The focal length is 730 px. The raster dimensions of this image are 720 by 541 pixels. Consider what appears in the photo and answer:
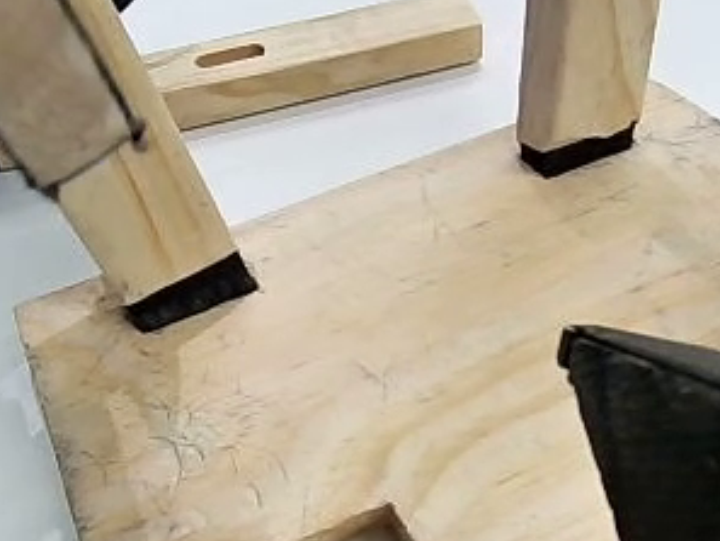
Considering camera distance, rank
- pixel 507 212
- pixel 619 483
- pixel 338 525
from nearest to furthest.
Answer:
pixel 619 483 < pixel 338 525 < pixel 507 212

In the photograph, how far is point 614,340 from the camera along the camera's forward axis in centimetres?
9.5

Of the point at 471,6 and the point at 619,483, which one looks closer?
the point at 619,483

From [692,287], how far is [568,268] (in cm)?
3.2

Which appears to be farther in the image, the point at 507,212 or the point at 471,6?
the point at 471,6

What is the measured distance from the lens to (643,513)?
0.087 metres

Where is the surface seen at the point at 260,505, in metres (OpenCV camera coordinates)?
(-0.024, 0.056, 0.171)

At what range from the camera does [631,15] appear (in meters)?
0.239

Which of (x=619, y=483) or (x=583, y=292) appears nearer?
(x=619, y=483)

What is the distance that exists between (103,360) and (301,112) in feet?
0.543

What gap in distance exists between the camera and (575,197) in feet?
0.829

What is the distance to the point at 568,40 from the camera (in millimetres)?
236

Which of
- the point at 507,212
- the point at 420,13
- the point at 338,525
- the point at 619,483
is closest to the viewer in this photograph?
the point at 619,483

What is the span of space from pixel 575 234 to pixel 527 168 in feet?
0.127

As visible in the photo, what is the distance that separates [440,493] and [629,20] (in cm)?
15.5

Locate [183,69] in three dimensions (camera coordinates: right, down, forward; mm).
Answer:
(-80, -91, 329)

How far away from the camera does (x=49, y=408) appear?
19.6 cm

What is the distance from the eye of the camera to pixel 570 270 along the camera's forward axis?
22.8 centimetres

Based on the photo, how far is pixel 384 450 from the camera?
18.3cm

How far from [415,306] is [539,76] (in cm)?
8.6

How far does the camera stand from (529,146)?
26.3 cm

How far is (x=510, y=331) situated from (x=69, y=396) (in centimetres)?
12.5

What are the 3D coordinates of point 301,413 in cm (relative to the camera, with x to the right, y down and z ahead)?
(-1.5, 3.7, 19.0)
